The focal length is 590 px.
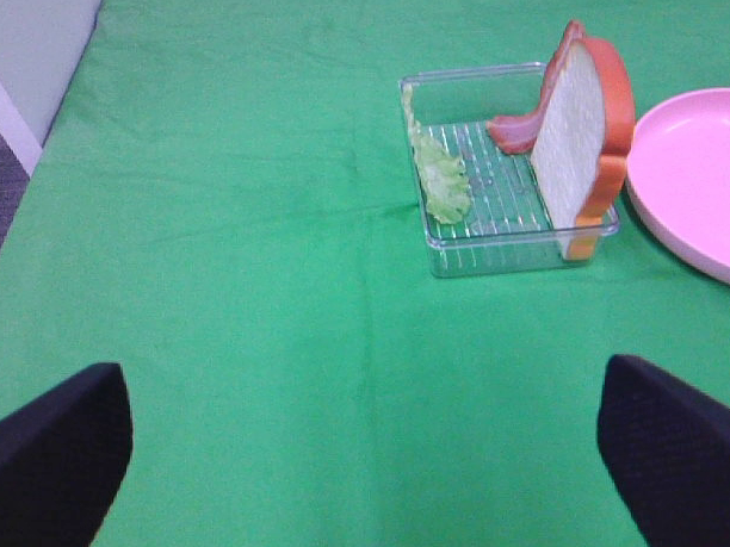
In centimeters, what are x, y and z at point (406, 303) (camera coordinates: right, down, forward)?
(3.0, 2.2, 43.2)

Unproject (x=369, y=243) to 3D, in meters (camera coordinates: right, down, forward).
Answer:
(0.003, -0.024, 0.467)

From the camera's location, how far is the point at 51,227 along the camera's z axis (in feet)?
1.61

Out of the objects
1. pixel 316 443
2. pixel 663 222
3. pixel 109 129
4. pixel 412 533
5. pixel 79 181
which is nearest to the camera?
pixel 412 533

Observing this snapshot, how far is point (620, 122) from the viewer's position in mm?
354

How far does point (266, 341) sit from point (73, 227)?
0.20m

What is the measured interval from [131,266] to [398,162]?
0.784 feet

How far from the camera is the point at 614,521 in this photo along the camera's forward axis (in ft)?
1.12

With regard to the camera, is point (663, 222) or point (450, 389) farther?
point (663, 222)

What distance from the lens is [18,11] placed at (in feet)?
1.72

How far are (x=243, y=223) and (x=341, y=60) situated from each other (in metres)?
0.24

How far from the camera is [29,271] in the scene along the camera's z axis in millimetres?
464

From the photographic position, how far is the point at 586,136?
0.39m

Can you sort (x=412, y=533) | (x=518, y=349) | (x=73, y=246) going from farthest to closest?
(x=73, y=246)
(x=518, y=349)
(x=412, y=533)

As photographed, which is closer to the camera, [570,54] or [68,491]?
[68,491]

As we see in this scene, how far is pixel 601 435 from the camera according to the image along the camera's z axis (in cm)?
12.3

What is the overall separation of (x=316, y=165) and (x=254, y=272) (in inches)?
4.91

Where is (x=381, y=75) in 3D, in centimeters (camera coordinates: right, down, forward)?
(1.7, -20.4, 59.7)

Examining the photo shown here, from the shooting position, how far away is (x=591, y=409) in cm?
38.0

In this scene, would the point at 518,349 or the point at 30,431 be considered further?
the point at 518,349

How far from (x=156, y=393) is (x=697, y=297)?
382 millimetres

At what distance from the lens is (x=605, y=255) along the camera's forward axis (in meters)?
0.45

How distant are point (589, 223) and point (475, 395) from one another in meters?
0.15
